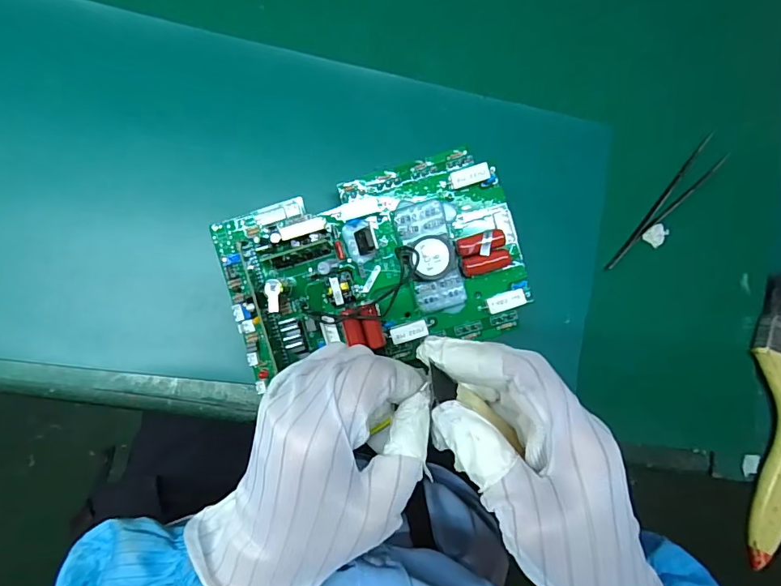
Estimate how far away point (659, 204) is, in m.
0.351
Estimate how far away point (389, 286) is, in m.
0.270
